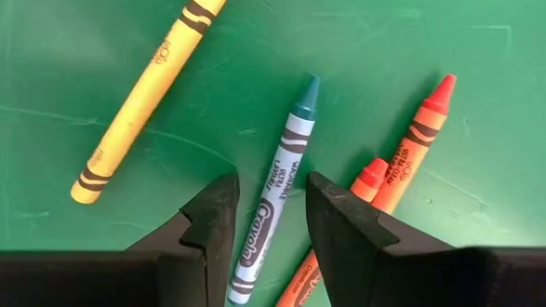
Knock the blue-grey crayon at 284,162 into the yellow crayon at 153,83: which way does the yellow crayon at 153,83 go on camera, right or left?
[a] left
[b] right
[a]
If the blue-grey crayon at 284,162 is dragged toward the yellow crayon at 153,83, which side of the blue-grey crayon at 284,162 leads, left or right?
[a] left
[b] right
[a]
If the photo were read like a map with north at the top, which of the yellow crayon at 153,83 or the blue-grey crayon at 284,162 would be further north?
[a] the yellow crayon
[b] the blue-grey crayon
[a]
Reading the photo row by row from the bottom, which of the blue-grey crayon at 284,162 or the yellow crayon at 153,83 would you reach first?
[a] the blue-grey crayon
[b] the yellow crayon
[a]
